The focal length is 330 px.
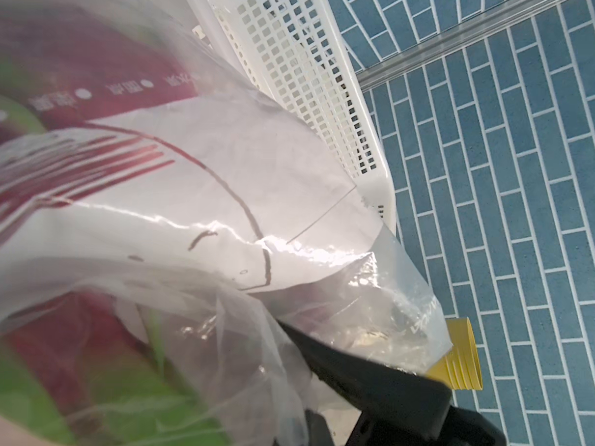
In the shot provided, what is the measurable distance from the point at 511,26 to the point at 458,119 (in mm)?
180

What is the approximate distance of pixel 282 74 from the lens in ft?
1.375

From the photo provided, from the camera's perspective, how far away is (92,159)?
8.5cm

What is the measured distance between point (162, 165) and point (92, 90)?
0.026 meters

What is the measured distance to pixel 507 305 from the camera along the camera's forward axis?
2.098 ft

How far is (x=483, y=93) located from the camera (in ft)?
2.203

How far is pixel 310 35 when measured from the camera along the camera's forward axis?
0.398 m

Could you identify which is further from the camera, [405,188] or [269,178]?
[405,188]

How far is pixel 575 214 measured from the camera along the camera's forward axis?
59.1cm

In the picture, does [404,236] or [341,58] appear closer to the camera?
[341,58]

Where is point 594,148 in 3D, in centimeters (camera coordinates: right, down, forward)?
(52.5, -12.3, 58.0)

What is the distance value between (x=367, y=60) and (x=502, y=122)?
0.996ft

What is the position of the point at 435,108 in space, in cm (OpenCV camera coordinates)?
(30.0, -23.1, 71.8)

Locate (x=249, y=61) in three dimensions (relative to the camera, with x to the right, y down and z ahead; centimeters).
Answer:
(-5.9, -18.4, 40.6)

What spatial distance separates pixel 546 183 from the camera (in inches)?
24.17

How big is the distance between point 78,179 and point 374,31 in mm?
681

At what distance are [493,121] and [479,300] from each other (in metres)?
0.340

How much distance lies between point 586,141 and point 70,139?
77.1 cm

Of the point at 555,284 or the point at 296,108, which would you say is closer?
the point at 296,108

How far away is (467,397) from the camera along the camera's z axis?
67.1 centimetres

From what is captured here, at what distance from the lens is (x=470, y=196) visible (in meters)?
0.680

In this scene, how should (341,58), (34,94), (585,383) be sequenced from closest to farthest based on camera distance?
(34,94) < (341,58) < (585,383)

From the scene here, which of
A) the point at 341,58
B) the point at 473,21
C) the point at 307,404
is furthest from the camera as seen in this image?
the point at 473,21
